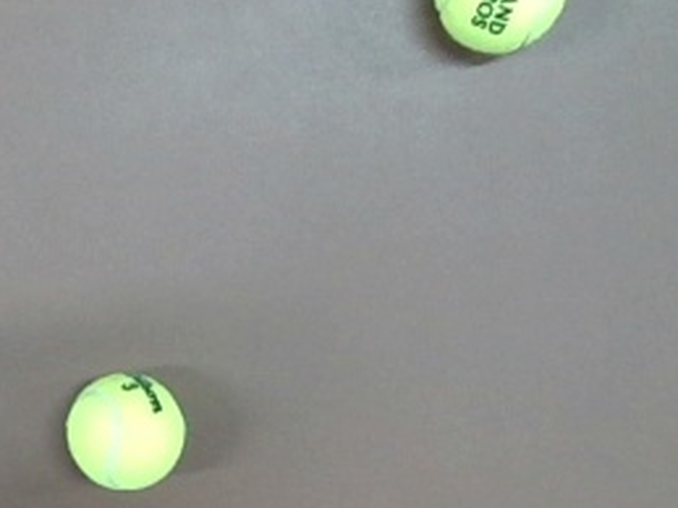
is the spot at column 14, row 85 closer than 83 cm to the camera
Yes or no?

Yes

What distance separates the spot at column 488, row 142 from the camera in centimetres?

62.4

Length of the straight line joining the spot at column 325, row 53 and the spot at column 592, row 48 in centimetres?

15.4

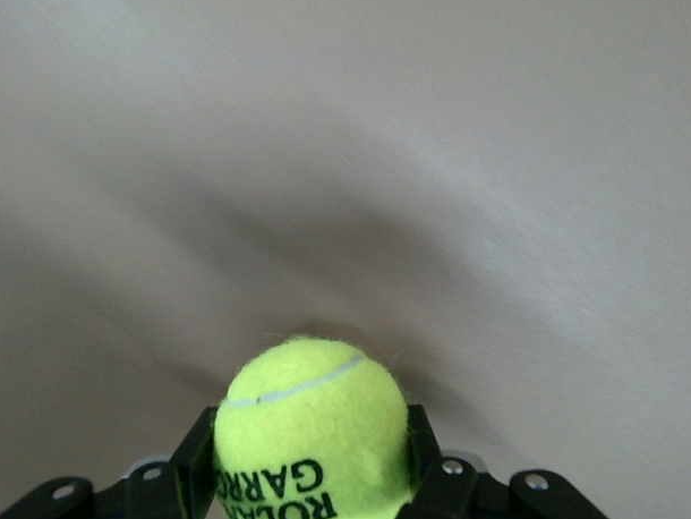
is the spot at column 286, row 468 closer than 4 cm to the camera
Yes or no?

No

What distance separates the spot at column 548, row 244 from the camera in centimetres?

17.4

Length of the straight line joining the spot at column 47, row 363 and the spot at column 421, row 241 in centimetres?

18.3

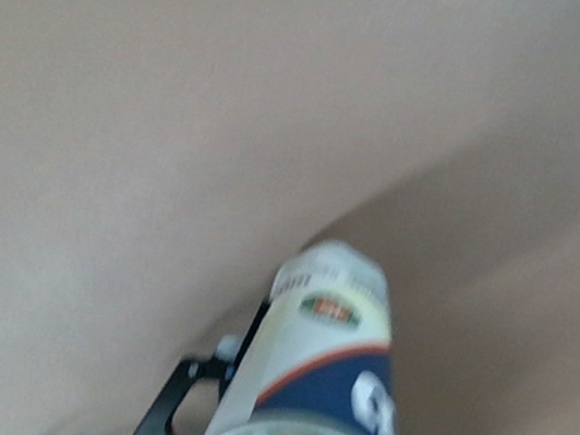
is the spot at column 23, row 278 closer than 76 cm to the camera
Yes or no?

Yes

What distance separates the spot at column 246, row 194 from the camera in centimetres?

37.4

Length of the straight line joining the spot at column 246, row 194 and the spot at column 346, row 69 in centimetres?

9.8

